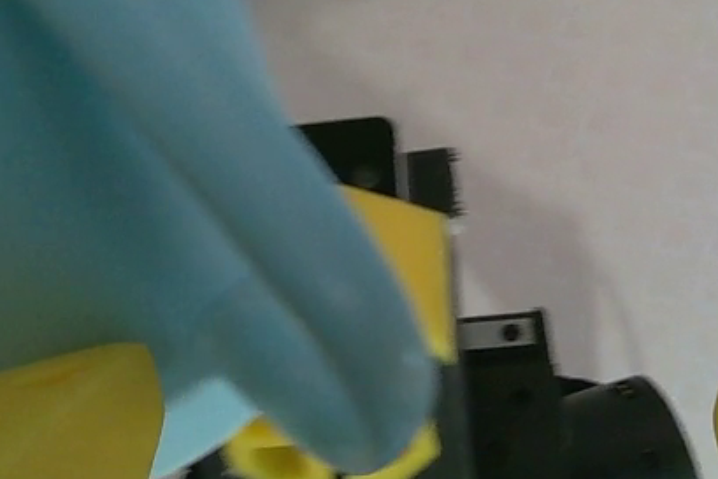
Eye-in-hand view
How far does the light blue mug at (93, 178) lie from the point of view of this shot? Answer: about 86 millimeters
So if I just push forward from here, do I pass within 26 millimeters of the light blue mug at (93, 178)? Answer: nope
